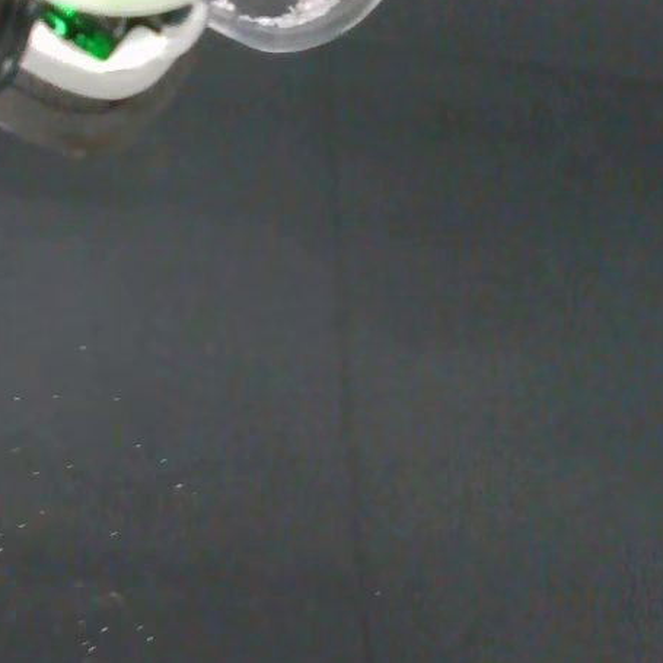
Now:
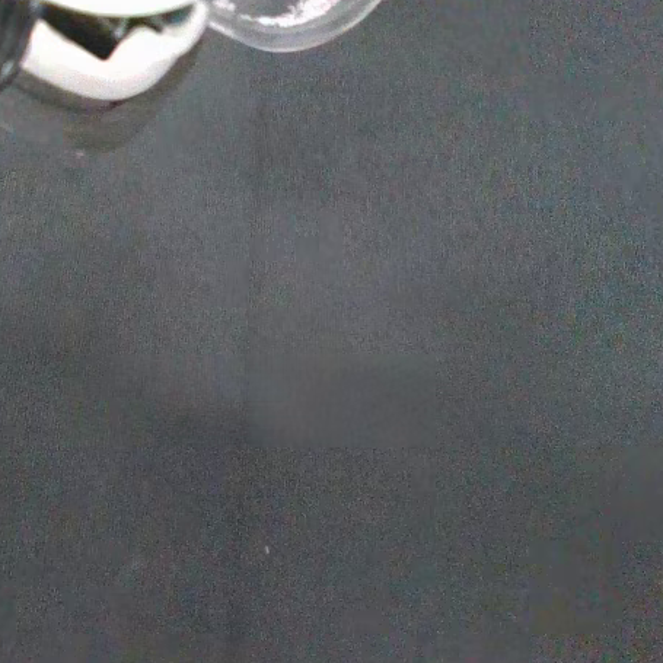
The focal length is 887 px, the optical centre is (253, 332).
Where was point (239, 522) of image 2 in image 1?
[369, 575]
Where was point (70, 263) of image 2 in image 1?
[260, 445]
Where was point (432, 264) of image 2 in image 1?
[457, 426]
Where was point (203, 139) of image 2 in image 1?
[319, 370]
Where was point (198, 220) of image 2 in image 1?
[323, 415]
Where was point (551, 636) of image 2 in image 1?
[553, 628]
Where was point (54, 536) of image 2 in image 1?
[274, 588]
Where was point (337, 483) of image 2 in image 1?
[419, 551]
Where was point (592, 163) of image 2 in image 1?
[546, 358]
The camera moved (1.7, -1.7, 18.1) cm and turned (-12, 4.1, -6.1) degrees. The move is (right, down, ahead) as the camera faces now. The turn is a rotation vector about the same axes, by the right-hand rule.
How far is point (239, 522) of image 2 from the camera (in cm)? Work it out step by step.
Match in image 1: (369, 575)
Lens distortion: small
With the camera's turn undone = (369, 575) rotated by (12, -4.1, 6.1) degrees = (286, 390)
Shift in y = 390 - 522 = -132 px
Pixels from centre = 390 - 332 = 58 px
Depth = (focal length * move down - pixels from centre * move ahead) / shift = (887 * (-1.7) - 58 * 18.1) / (-132) = (-1507.9 - 1049.8) / (-132) = -2557.7 / (-132) = 19.4 cm
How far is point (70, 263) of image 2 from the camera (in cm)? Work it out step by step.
Match in image 1: (260, 445)
Lens distortion: small
With the camera's turn undone = (260, 445) rotated by (12, -4.1, 6.1) degrees = (194, 255)
Shift in x = 194 - 70 = 124 px
Pixels from centre = 194 - 253 = -59 px
Depth = (focal length * move right - pixels from centre * move ahead) / shift = (887 * 1.7 - (-59) * 18.1) / 124 = (1507.9 - (-1067.9)) / 124 = 2575.8 / 124 = 20.8 cm
